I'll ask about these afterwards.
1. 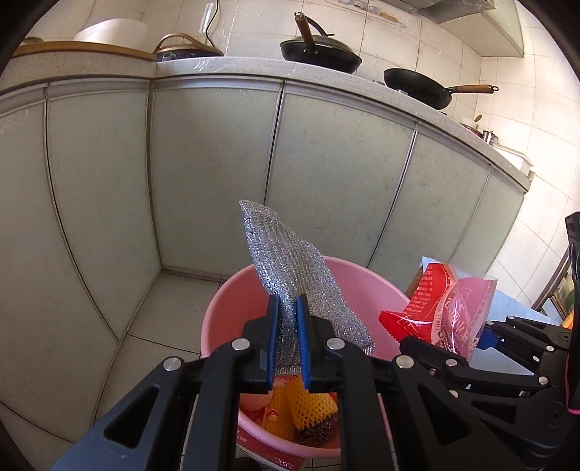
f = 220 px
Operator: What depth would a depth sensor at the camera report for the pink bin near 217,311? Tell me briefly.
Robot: Roughly 18 cm.
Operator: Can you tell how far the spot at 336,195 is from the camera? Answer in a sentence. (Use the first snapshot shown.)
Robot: It's roughly 63 cm from the lens.
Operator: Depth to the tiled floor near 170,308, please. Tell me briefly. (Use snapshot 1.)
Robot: Roughly 68 cm.
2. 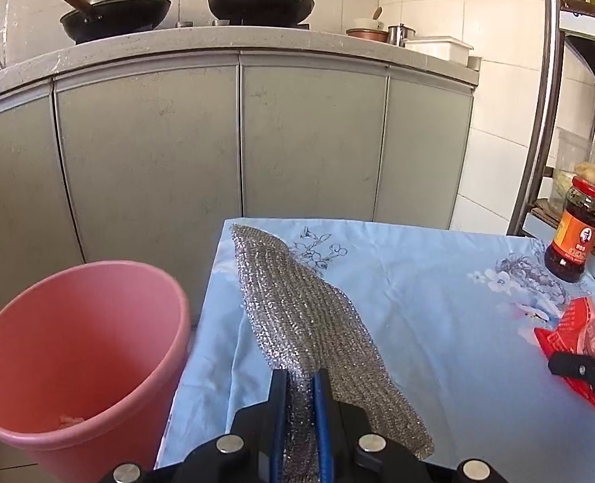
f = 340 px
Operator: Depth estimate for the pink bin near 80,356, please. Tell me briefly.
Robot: 32 cm.
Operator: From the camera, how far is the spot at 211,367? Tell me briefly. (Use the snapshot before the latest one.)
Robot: Estimated at 6 cm.
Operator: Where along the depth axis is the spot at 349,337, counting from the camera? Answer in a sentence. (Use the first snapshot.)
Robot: It's roughly 14 cm from the lens.
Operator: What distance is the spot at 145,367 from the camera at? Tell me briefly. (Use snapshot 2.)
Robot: Maybe 35 cm.
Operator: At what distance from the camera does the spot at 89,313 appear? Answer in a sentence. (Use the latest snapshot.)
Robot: It's roughly 32 cm from the lens.
